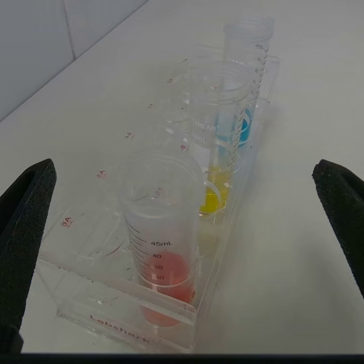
Q1. what is distance of the blue tube at (247, 118) to the camera
Use a full sentence.
A1. The blue tube at (247, 118) has a depth from the camera of 25.4 centimetres.

Q2. How far is the spot at (200, 287) from where the picture was taken? Use a full sentence.
A2. The estimated depth of the spot at (200, 287) from the camera is 22.1 centimetres.

Q3. How distant is the blue tube at (247, 118) from the spot at (200, 287)? Use a full sentence.
A3. The spot at (200, 287) and the blue tube at (247, 118) sit about 12.9 centimetres from each other.

